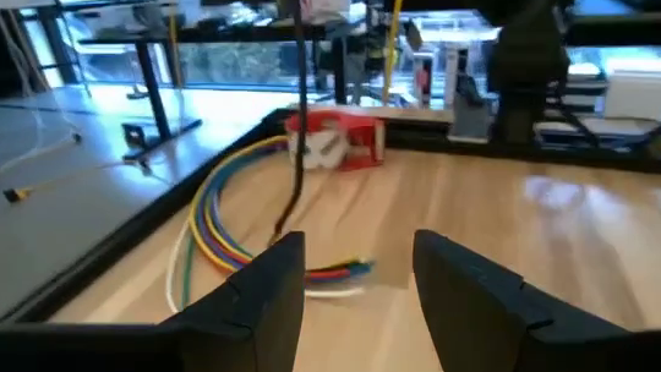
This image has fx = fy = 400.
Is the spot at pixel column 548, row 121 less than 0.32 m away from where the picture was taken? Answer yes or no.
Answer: No.
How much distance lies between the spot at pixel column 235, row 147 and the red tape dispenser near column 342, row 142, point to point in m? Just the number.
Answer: 0.164
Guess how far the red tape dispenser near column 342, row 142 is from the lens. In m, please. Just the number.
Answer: 0.524
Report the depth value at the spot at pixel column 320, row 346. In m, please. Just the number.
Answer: 0.286
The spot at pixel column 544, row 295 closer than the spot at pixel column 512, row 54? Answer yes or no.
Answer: Yes.
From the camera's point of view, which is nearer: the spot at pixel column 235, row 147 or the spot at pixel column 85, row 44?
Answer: spot at pixel column 235, row 147
